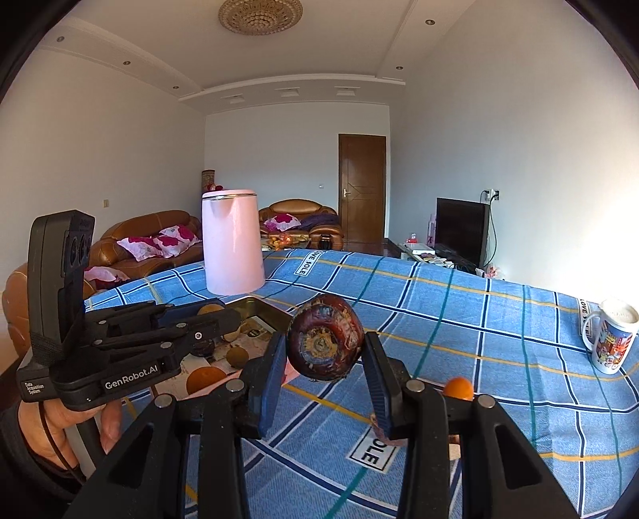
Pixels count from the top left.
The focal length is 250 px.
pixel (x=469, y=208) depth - 147 centimetres
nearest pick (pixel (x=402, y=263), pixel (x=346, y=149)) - pixel (x=402, y=263)
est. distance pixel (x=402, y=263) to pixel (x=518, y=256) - 126 centimetres
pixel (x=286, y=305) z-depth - 44 centimetres
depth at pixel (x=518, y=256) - 117 centimetres
